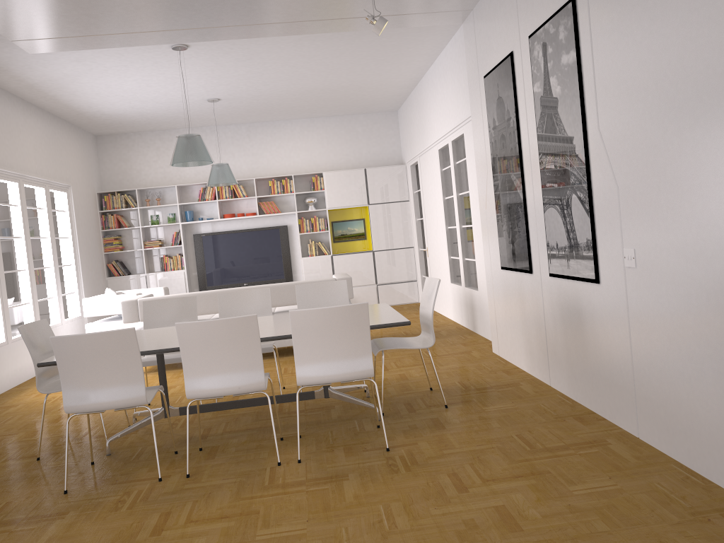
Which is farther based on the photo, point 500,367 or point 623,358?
point 500,367

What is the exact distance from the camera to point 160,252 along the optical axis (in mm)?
11069

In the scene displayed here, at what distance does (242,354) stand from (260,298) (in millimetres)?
1983

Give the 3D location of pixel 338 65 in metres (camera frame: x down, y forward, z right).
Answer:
(-2.46, 8.01, -0.30)

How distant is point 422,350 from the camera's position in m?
6.86

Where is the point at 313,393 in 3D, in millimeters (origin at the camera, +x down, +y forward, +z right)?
(1021, 4736, -366)

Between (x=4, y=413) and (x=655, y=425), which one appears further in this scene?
(x=4, y=413)

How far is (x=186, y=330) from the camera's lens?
3.64 m

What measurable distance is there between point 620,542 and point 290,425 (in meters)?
2.57

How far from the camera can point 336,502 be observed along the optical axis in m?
3.16

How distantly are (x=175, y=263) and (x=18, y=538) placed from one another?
316 inches

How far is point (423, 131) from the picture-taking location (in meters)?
9.45

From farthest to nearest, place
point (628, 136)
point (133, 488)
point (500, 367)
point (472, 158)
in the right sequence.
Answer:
point (472, 158), point (500, 367), point (133, 488), point (628, 136)

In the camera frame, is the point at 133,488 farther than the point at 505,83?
No

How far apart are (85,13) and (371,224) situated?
21.8 ft

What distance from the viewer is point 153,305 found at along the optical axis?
5.61 m

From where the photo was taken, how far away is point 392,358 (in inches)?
258

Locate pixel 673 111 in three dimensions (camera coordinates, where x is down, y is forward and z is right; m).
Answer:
(-0.70, 2.98, 1.48)

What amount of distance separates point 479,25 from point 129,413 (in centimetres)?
465

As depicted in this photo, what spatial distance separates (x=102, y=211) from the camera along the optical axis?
10677mm

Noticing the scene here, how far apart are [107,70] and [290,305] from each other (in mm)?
3434

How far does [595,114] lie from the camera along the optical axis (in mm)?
3740

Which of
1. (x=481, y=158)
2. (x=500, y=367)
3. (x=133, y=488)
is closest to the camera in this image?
(x=133, y=488)
